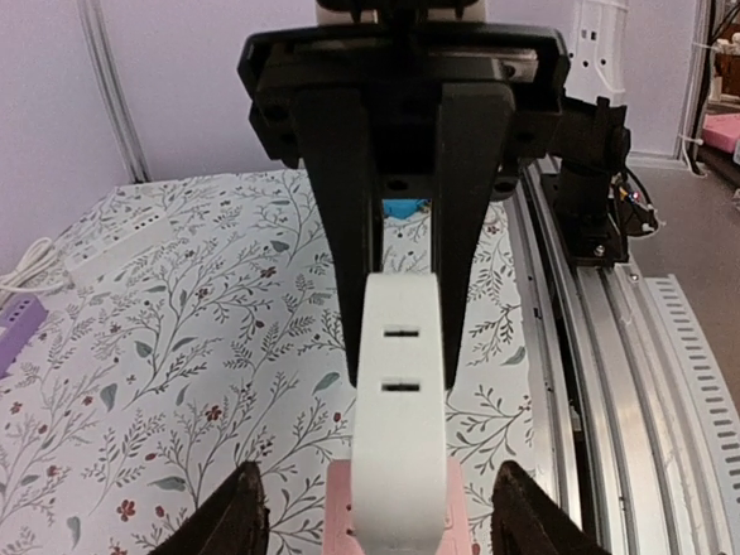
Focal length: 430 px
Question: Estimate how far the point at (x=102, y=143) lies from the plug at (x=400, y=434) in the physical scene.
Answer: ~86.2cm

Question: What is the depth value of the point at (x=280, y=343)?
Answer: ~37.0cm

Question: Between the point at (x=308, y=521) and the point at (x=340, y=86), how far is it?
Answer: ~24.7cm

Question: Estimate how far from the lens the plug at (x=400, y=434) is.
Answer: ~7.0cm

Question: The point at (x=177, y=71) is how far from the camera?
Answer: ~65.5cm

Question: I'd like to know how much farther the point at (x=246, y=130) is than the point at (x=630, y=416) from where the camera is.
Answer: ~44.7cm

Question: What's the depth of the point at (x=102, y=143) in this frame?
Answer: ~69.5cm

